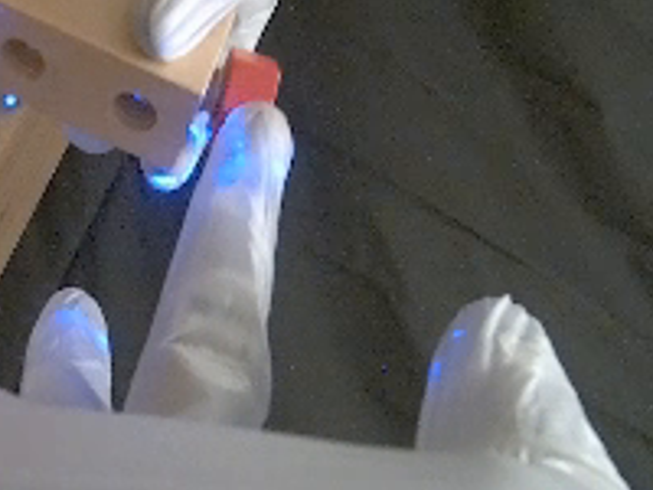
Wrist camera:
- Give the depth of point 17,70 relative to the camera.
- approx. 149 millimetres
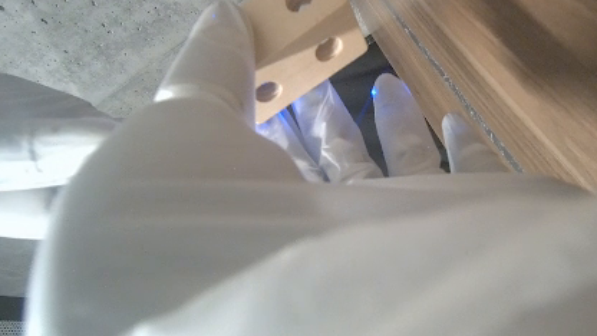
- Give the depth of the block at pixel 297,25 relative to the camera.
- approx. 134 millimetres
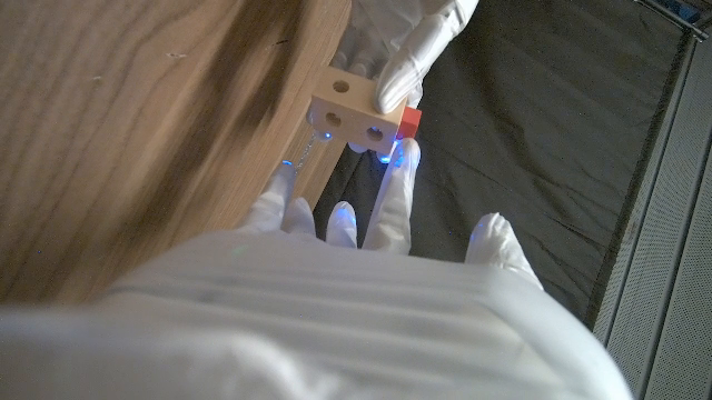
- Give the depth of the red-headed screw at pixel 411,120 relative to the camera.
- approx. 178 millimetres
